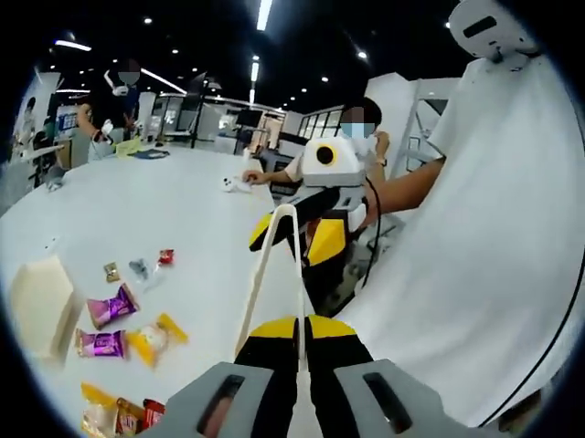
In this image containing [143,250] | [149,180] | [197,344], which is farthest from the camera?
[149,180]

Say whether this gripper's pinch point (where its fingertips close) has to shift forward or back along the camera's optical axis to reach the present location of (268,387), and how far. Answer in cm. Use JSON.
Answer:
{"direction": "back", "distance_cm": 8.0}

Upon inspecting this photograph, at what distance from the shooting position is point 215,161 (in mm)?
1207

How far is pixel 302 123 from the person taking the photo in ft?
17.21

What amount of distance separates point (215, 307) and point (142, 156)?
1234 millimetres

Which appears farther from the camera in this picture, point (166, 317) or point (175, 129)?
point (175, 129)

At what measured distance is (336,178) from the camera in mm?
229

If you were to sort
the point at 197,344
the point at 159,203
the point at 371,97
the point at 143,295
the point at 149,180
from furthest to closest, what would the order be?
the point at 371,97, the point at 149,180, the point at 159,203, the point at 143,295, the point at 197,344

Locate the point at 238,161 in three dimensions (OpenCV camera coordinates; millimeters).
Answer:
(-462, -508, 1406)

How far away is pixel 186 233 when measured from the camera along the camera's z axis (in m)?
0.39

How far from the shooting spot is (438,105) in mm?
1093

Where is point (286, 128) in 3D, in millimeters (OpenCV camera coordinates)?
(-310, -2880, 5176)

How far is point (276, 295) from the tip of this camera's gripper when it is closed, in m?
0.20

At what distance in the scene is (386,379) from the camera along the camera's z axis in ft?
0.14

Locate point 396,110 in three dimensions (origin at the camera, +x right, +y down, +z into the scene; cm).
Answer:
(125.8, -146.2, 189.7)

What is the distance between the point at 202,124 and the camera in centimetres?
461.8

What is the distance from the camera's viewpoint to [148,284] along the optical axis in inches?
8.96

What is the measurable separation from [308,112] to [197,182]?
5.58m

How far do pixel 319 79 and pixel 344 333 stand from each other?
14.965ft

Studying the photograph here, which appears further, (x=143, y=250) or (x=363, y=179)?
(x=143, y=250)

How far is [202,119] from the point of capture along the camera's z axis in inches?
179.89

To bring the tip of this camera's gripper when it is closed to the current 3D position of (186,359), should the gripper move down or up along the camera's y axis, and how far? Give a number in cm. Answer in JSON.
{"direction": "down", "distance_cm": 10.7}

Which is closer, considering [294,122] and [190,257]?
[190,257]

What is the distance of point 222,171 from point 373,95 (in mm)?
2699

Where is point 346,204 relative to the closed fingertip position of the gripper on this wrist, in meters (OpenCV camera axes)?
(0.059, -0.074, 0.090)

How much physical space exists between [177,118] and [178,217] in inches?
232.18

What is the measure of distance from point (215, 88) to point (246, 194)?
18.893 ft
